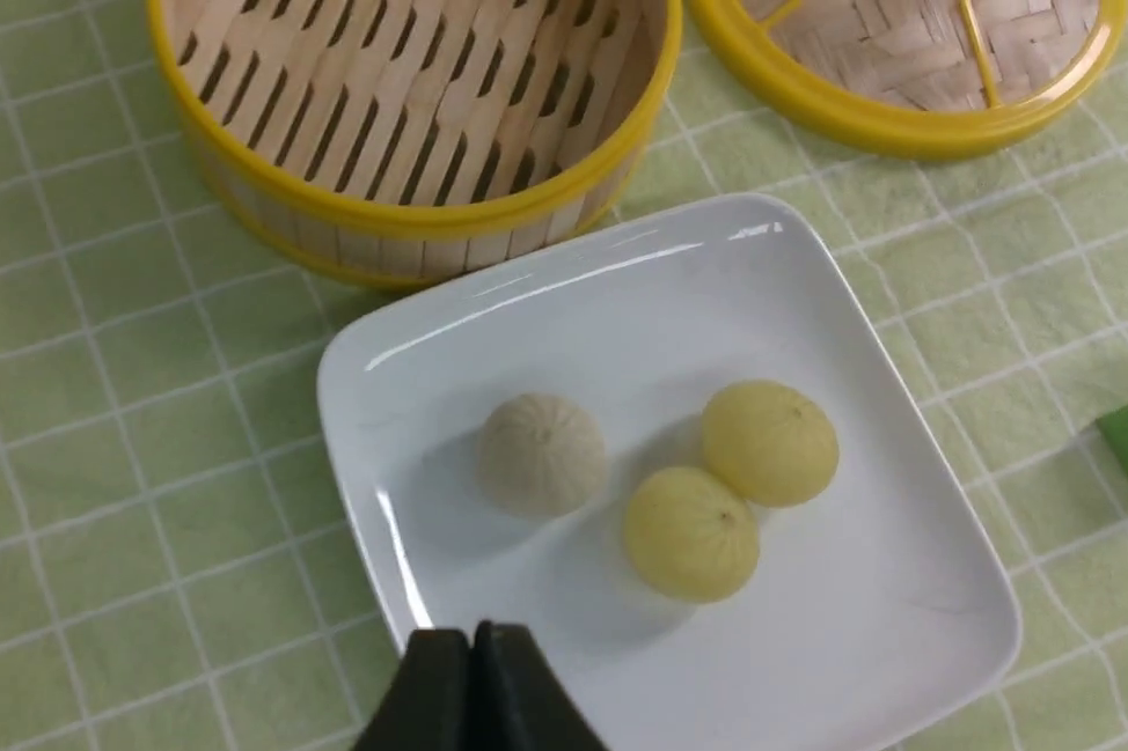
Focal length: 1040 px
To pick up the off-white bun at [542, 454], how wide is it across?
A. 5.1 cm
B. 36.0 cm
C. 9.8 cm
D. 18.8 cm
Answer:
A.
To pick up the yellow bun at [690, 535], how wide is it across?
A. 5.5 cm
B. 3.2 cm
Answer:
A.
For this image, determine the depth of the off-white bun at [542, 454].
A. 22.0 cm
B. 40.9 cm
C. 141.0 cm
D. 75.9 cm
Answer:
B.
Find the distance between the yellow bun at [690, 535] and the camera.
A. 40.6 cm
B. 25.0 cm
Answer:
A.
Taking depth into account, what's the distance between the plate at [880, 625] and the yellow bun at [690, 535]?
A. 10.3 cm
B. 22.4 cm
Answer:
A.
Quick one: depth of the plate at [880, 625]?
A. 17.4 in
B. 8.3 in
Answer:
A.
